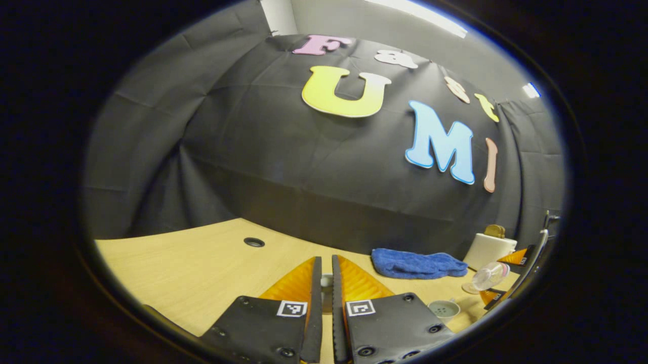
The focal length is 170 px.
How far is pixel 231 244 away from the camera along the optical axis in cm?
32.6

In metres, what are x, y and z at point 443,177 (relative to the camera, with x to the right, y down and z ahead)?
(0.456, -0.034, 0.498)

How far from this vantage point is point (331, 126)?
1.709 ft

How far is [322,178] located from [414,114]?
1.565 feet

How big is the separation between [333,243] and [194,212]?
1.847 ft

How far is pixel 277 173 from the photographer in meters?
0.518

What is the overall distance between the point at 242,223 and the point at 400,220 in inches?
21.70

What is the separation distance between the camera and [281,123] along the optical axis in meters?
0.521

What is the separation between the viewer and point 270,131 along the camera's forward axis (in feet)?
1.705

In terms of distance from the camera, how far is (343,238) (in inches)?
20.33

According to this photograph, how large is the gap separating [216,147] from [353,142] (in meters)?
0.513

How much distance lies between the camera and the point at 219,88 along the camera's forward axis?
518 millimetres

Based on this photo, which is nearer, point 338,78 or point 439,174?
point 439,174

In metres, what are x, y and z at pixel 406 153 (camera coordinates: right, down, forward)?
(0.292, -0.127, 0.509)

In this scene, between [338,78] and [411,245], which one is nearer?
[411,245]

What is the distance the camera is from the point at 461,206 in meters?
0.488

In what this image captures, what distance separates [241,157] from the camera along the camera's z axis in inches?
20.36

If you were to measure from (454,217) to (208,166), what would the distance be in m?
1.012

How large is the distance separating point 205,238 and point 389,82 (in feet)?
3.016

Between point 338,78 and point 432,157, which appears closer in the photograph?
point 432,157

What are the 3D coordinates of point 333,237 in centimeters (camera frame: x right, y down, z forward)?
(3.3, 19.9, 51.9)
